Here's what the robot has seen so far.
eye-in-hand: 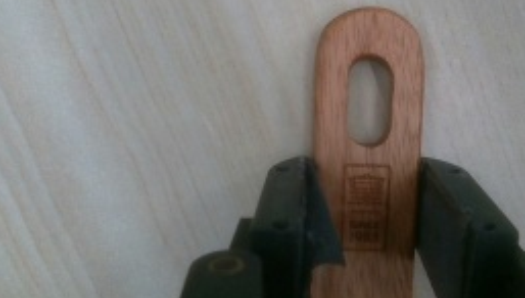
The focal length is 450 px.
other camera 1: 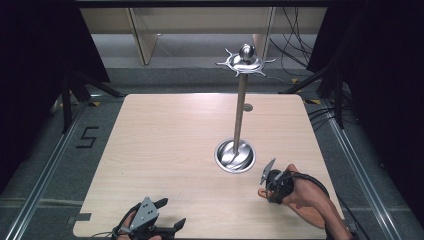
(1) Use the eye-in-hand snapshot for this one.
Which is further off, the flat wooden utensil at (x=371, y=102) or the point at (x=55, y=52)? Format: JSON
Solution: {"answer": "point at (x=55, y=52)"}
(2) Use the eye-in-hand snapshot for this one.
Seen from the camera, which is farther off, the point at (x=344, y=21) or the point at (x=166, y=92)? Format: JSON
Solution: {"answer": "point at (x=166, y=92)"}
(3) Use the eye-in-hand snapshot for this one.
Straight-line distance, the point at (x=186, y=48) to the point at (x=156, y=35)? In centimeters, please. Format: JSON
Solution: {"answer_cm": 0.8}
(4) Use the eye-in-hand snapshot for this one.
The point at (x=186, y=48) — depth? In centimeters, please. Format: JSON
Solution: {"answer_cm": 11.0}
